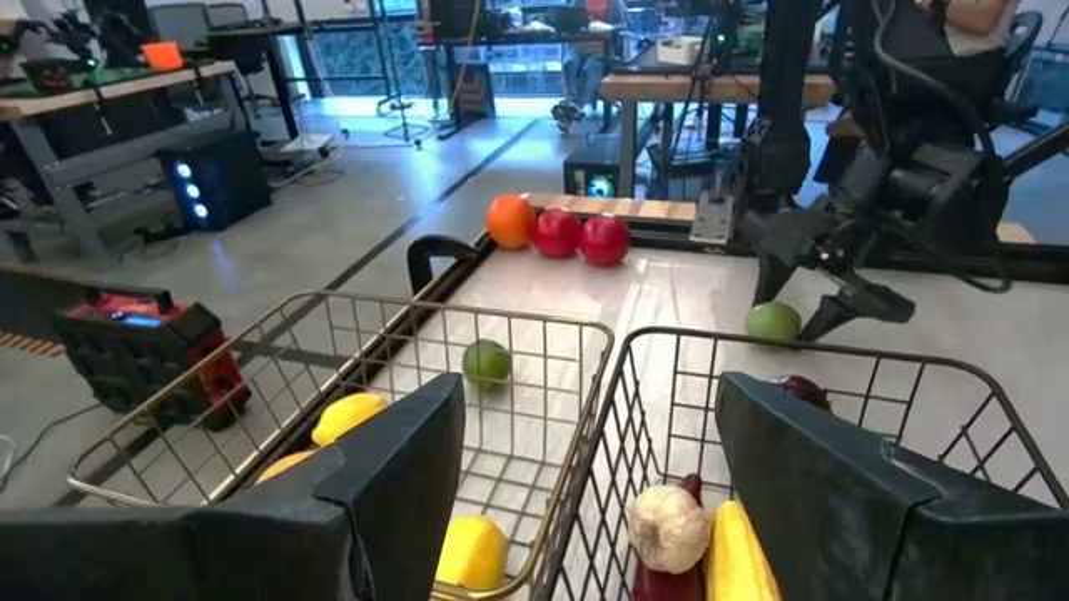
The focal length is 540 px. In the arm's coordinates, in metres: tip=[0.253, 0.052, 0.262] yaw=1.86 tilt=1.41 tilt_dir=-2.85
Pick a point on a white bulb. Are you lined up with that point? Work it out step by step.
White bulb: pixel (670, 521)
Going straight down, the gripper lands: below the image
Offset right in the image ≈ 0.056 m
Offset up in the image ≈ 0.122 m
Image right, in the arm's axes = (cos(yaw), sin(yaw)) = (cos(1.86), sin(1.86)) = (-0.285, 0.958)
Image up, in the arm's axes = (-sin(yaw), cos(yaw)) = (-0.958, -0.285)
Move = offset right · image right + offset up · image up = 0.056 · (-0.285, 0.958) + 0.122 · (-0.958, -0.285) = (-0.133, 0.019) m
New position = tip + move = (0.253, 0.052) + (-0.133, 0.019) = (0.120, 0.071) m
Length of the move = √((-0.133)² + 0.019²) = 0.134 m
Lined up (within 0.02 m)? 0.134 ≥ 0.02, so no
